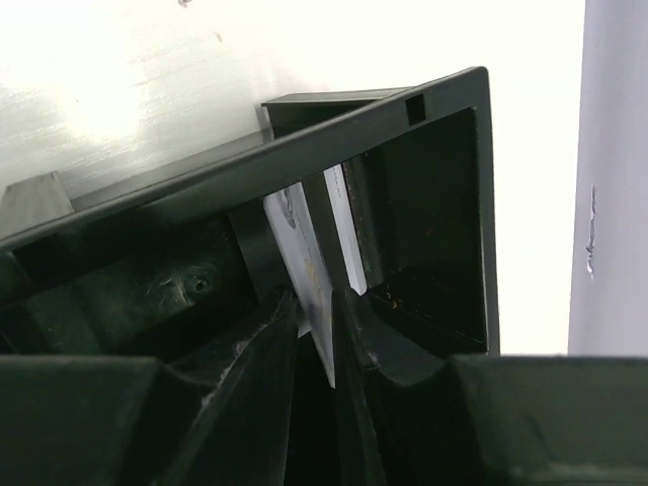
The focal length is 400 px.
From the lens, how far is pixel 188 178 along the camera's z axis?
0.077 metres

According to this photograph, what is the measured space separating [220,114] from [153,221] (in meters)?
0.091

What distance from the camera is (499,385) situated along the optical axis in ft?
0.104

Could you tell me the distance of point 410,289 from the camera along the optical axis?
0.610 feet

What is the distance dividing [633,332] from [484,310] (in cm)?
36.7

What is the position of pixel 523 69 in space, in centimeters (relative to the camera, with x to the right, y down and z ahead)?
(13.5, -11.4, 26.2)

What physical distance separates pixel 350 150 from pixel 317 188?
0.082 meters

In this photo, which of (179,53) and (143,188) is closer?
(143,188)

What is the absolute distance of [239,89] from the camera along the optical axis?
6.13 inches

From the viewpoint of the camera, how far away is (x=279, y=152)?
86 millimetres

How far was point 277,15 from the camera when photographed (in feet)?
0.515

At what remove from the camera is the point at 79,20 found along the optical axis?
12.1cm

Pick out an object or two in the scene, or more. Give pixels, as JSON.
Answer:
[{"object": "pale grey-white credit card", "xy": [304, 264]}]

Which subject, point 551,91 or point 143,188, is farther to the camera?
point 551,91

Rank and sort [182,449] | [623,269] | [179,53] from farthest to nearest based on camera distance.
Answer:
[623,269], [179,53], [182,449]

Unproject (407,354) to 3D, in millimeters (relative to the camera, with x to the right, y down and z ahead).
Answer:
(17, 22, 77)

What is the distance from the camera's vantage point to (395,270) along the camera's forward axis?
19.1 cm

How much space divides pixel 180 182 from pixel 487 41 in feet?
0.749
